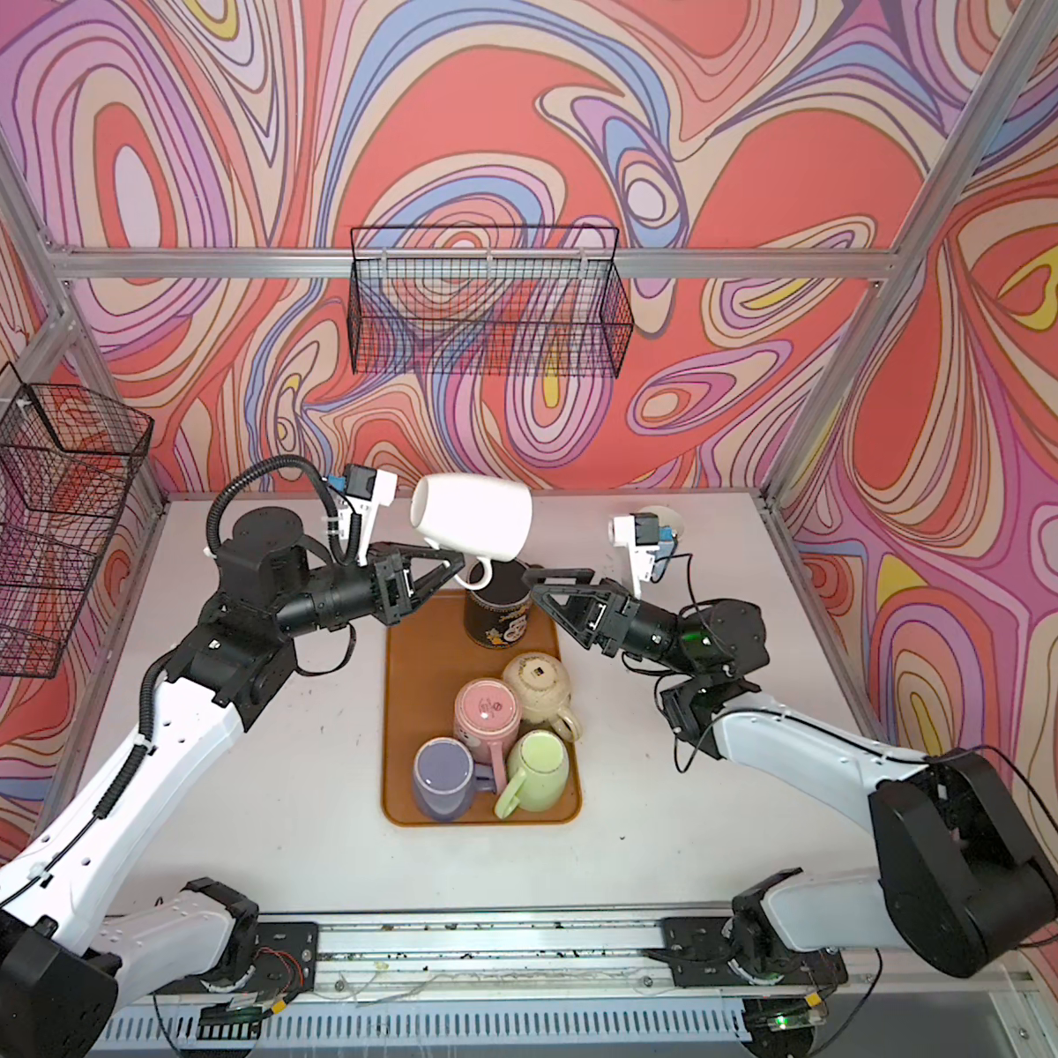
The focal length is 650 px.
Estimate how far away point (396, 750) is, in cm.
91.0
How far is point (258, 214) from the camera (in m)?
0.886
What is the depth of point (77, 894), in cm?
40.0
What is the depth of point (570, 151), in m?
0.832
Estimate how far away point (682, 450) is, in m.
1.207
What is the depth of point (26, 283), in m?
0.886
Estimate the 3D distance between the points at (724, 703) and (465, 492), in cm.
32.7
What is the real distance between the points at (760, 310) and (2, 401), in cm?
107.1
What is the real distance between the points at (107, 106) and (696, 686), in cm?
95.0
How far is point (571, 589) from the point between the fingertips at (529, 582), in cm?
5.8
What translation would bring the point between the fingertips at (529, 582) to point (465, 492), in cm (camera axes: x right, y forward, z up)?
-7.0, -5.8, 9.0
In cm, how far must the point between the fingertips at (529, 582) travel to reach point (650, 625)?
13.1
